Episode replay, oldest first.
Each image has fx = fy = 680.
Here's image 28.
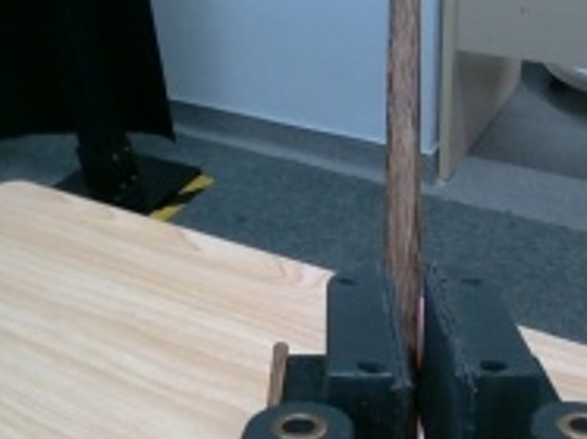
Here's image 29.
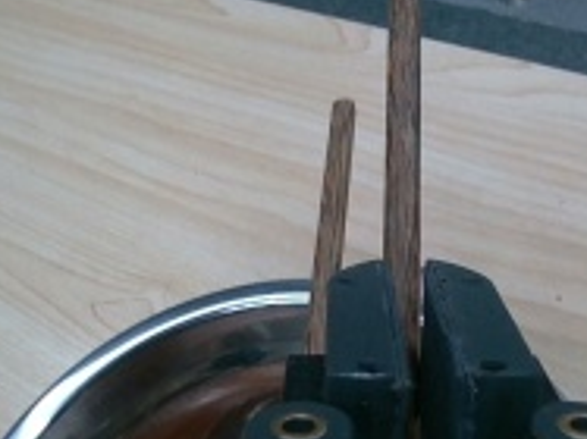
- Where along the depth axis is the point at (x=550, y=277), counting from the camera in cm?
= 21.7
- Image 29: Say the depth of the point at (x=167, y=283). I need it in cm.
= 24.2
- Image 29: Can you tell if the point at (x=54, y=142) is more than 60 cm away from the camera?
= No
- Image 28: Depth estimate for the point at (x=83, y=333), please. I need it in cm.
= 43.0
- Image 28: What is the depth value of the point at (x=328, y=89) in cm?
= 166.4
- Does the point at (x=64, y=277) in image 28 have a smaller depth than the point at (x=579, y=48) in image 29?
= Yes
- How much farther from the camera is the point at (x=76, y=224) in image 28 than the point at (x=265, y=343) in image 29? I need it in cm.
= 36.3
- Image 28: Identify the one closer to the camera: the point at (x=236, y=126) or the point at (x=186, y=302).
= point at (x=186, y=302)
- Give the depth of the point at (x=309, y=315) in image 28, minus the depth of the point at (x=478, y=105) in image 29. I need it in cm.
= 14.2
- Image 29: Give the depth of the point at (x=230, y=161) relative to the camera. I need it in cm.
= 28.1
